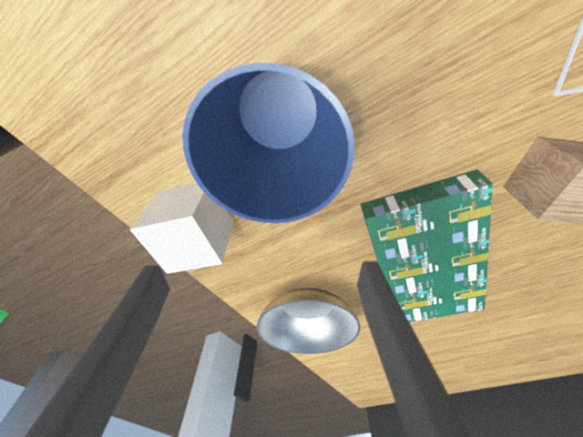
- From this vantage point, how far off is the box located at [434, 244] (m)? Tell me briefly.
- It's roughly 0.252 meters from the lens.
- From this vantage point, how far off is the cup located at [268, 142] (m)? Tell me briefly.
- It's roughly 0.216 meters from the lens.
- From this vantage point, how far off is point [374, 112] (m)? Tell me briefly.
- It's roughly 0.204 meters from the lens.
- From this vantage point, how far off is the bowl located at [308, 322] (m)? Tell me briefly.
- It's roughly 0.378 meters from the lens.
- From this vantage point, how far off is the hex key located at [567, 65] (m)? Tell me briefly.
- It's roughly 0.178 meters from the lens.
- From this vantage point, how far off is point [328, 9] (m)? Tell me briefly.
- It's roughly 0.166 meters from the lens.
